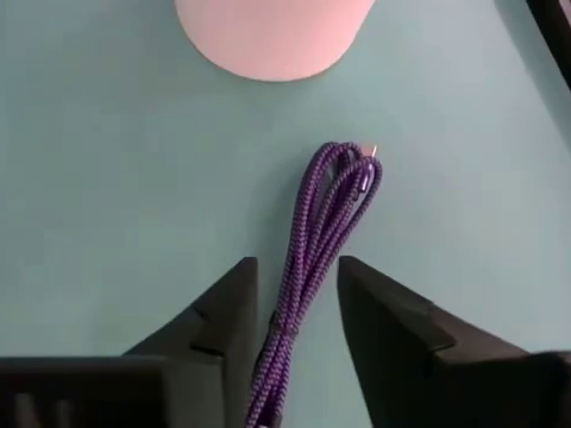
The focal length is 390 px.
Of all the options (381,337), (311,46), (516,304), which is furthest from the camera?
(516,304)

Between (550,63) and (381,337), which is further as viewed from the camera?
(550,63)

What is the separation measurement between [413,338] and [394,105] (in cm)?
14.9

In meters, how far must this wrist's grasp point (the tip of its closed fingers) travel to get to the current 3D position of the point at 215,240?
0.067

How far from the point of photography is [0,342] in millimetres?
144

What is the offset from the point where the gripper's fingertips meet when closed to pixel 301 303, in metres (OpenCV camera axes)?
(0.001, 0.020, 0.052)

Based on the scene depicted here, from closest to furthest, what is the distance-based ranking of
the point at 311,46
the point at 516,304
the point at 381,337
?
the point at 381,337, the point at 311,46, the point at 516,304

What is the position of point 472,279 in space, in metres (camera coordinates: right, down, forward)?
(0.087, 0.031, 0.182)

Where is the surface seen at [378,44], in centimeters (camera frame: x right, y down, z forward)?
(4.6, -8.5, 19.3)

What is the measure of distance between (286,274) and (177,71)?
0.336 ft

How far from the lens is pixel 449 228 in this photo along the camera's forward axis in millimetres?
185

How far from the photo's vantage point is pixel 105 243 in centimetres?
15.7

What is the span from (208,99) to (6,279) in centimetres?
11.2

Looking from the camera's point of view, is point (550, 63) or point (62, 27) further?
point (550, 63)

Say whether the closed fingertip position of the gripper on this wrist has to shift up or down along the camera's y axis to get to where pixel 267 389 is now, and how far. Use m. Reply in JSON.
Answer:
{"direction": "down", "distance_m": 0.051}

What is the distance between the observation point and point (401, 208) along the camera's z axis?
7.19 inches

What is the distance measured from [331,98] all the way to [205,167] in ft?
0.224

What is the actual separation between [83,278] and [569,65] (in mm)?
261

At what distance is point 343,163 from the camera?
0.175 m

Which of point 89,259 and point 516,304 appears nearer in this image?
point 89,259

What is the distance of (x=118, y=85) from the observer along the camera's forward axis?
16.5 cm

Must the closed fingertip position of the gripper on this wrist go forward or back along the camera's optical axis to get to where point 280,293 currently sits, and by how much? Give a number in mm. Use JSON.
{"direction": "forward", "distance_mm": 53}

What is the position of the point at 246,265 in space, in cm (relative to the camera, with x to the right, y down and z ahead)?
(-1.0, 1.3, 9.9)

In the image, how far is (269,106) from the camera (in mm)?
178

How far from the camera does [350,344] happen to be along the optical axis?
0.096 metres

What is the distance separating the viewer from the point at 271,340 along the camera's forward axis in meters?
0.156

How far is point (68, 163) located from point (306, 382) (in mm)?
136
